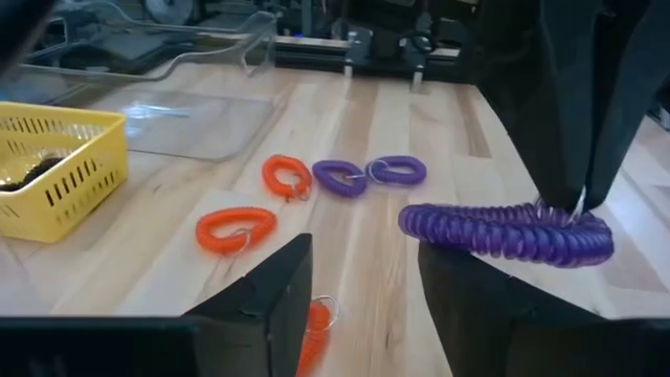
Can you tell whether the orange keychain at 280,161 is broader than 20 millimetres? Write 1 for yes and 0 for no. 1
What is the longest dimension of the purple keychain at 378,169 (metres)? Approx. 0.060 metres.
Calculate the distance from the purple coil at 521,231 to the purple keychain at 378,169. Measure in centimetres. Approx. 24.7 centimetres.
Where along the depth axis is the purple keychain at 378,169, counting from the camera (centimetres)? Approx. 33.2 centimetres.
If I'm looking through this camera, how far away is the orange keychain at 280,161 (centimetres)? Approx. 33.5 centimetres.
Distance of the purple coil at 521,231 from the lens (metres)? Approx. 0.088 metres.
